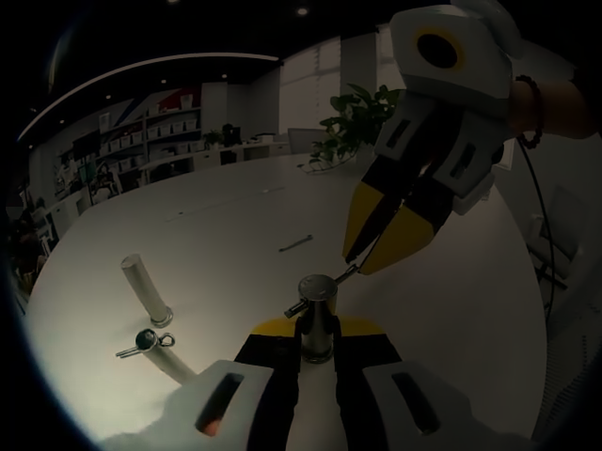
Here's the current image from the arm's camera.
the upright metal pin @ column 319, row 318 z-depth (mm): 97
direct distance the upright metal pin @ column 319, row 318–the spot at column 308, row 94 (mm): 4012
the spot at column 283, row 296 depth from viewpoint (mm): 172
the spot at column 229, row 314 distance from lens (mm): 148
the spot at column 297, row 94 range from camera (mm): 3375
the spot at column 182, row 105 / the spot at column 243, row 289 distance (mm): 5418
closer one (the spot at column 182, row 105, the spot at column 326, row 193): spot at column 326, row 193
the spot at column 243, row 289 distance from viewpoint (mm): 176
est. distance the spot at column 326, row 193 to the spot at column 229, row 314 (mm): 354
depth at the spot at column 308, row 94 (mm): 3154
